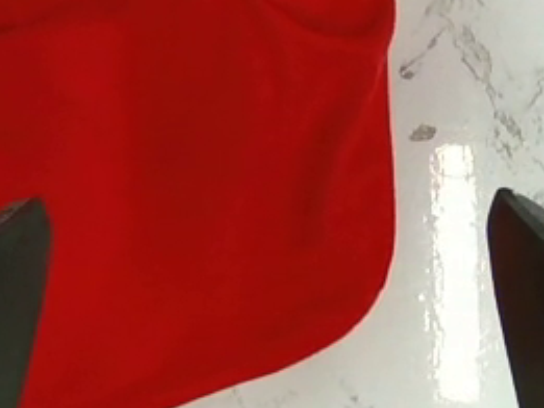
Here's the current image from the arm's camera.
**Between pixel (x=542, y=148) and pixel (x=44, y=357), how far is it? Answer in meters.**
About 0.207 m, straight-line.

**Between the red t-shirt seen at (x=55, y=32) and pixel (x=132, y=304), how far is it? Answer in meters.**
About 0.097 m, straight-line.

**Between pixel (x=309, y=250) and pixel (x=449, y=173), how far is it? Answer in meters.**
About 0.075 m, straight-line.

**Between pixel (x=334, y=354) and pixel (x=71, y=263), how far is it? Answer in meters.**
About 0.115 m, straight-line.

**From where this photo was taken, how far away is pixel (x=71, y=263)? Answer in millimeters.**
Approximately 279 mm.

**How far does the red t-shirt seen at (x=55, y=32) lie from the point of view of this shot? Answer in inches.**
I'd estimate 10.5 in.

